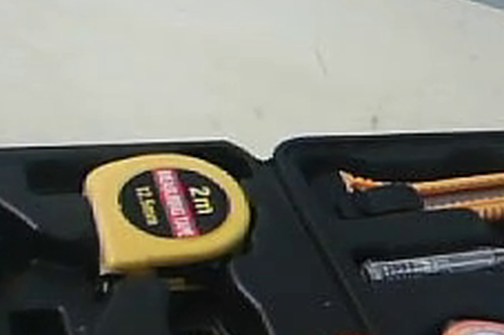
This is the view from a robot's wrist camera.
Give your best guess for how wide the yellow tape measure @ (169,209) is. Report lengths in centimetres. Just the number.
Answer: 5
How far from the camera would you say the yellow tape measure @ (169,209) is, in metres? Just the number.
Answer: 0.37
